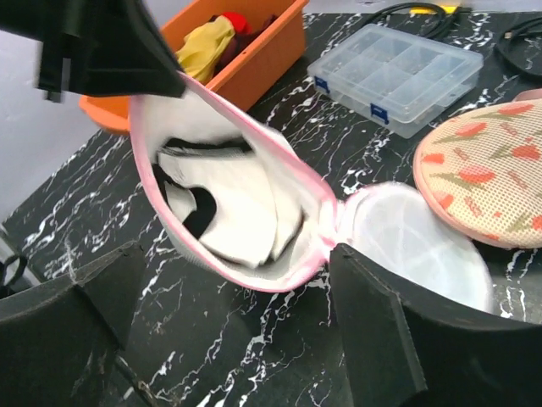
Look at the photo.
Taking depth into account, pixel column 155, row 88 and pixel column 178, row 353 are 11 inches apart.
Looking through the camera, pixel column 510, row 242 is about 13 inches away.
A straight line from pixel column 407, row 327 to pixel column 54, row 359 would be 3 inches long.
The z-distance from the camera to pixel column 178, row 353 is 16 inches.
